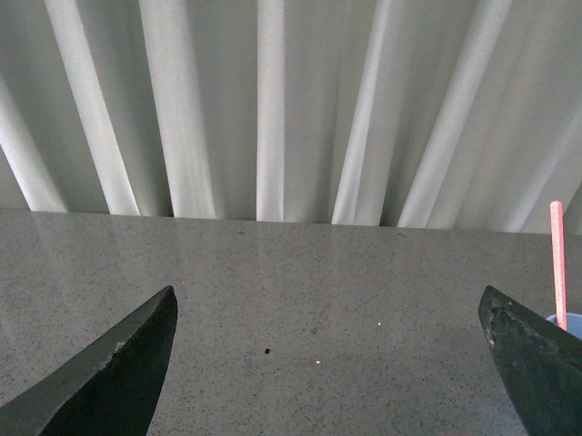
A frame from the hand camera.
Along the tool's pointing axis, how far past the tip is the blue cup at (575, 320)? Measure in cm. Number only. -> 17.0
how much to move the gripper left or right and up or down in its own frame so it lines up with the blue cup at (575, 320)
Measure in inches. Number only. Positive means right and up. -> +10.2, -7.1
